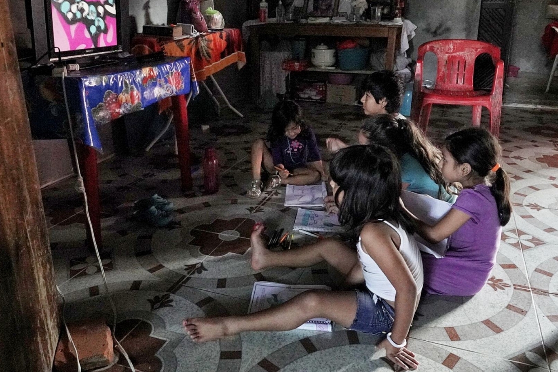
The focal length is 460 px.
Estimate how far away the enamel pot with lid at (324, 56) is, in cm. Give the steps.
Edges: (322, 43), (322, 68)
Physical span parallel to the image plane ≈ 22.9 cm
Span in pixels = 68 - 43 = 25 px
Depth = focal length × physical span / span in pixels = 460 × 22.9 / 25 = 421.4 cm
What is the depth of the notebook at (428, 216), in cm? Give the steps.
Edges: (427, 194), (427, 253)
Physical span parallel to the image plane ≈ 20.7 cm
Span in pixels = 253 - 194 = 59 px
Depth = focal length × physical span / span in pixels = 460 × 20.7 / 59 = 161.4 cm
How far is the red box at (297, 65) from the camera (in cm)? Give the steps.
Edges: (282, 65), (309, 66)
Physical span parallel to the image plane ≈ 24.5 cm
Span in pixels = √((309 - 282)² + (66 - 65)²) = 27 px
Depth = focal length × physical span / span in pixels = 460 × 24.5 / 27 = 417.4 cm
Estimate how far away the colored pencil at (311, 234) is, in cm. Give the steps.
Edges: (298, 229), (322, 237)
Physical span parallel to the image plane ≈ 10.6 cm
Span in pixels = √((322 - 298)² + (237 - 229)²) = 25 px
Depth = focal length × physical span / span in pixels = 460 × 10.6 / 25 = 195.0 cm
